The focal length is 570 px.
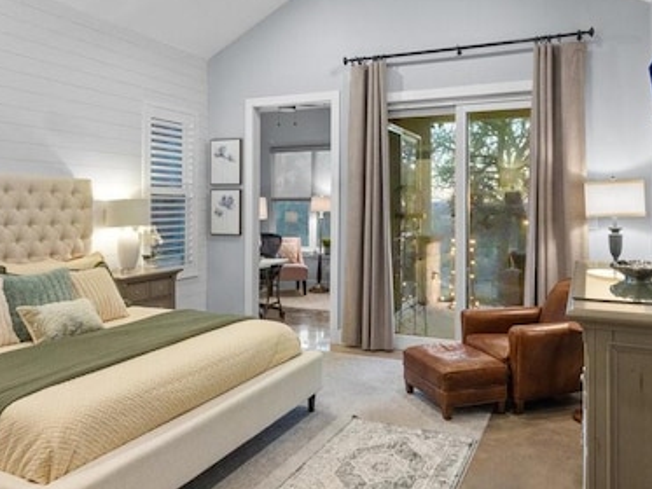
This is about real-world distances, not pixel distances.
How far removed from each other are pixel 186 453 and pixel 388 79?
372cm

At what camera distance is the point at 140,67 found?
5062 mm

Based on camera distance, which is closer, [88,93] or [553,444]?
[553,444]

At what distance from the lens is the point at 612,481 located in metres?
1.67

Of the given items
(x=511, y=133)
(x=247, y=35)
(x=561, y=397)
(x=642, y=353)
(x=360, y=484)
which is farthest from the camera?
(x=247, y=35)

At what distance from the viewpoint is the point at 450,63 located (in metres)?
4.90

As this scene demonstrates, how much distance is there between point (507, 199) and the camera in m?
4.87

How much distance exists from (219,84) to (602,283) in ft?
14.9

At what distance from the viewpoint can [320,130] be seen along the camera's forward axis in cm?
872

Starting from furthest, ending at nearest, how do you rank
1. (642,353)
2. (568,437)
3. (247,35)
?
1. (247,35)
2. (568,437)
3. (642,353)

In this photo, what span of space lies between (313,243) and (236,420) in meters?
6.46

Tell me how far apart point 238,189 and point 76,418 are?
389 cm

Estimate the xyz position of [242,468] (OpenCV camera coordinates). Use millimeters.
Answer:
(-419, 1112, 2941)

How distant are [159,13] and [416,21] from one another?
2.25m

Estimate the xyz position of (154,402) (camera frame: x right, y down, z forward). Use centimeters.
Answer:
(-72, 66, 246)

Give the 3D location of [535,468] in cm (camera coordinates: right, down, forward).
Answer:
(105, 112, 297)

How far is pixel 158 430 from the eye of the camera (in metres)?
2.46

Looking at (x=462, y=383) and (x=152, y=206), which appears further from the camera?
(x=152, y=206)

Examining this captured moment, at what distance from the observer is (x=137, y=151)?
5.10 m

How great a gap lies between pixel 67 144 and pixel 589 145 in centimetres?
406

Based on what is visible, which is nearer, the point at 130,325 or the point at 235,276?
the point at 130,325

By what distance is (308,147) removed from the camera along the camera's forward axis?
8.87 m

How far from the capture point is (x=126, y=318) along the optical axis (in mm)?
3750
